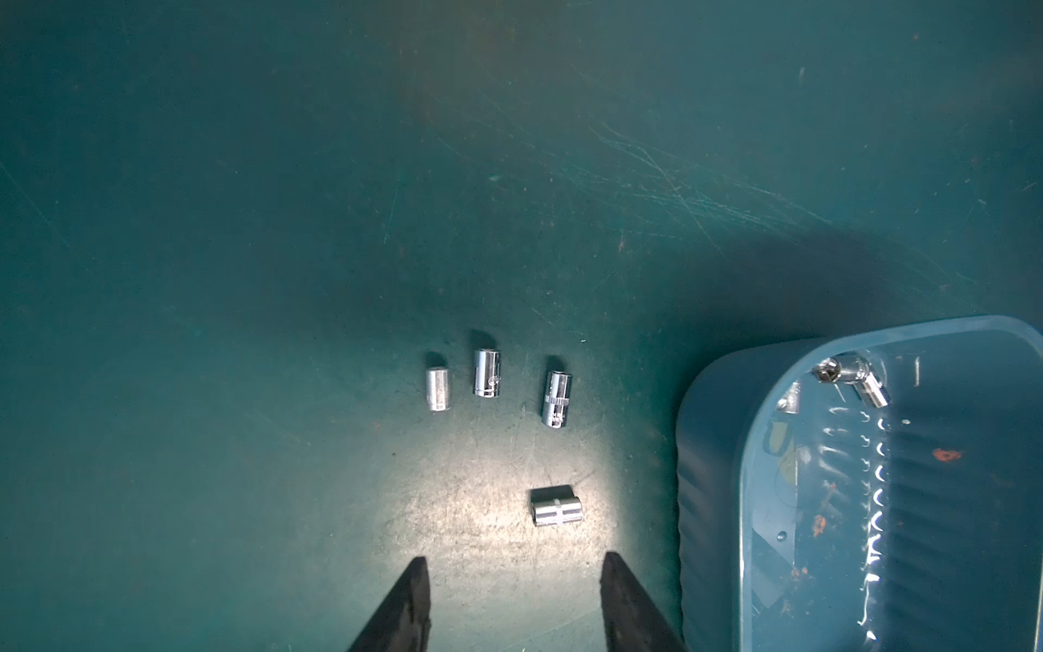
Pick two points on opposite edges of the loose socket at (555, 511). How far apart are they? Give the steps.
True span ≈ 2.5 cm
Endpoints: (533, 516), (582, 507)
Span in pixels = sqrt((582 - 533)^2 + (516 - 507)^2) = 50 px
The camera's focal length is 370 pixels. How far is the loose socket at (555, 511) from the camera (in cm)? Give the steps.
Distance from the camera = focal length * true span / span in pixels = 370 * 2.5 / 50 = 18.5 cm
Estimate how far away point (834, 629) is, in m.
0.234
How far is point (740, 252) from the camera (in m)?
0.198
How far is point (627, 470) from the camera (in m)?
0.201
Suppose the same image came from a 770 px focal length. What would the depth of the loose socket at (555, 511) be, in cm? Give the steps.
Distance from the camera = focal length * true span / span in pixels = 770 * 2.5 / 50 = 38.5 cm
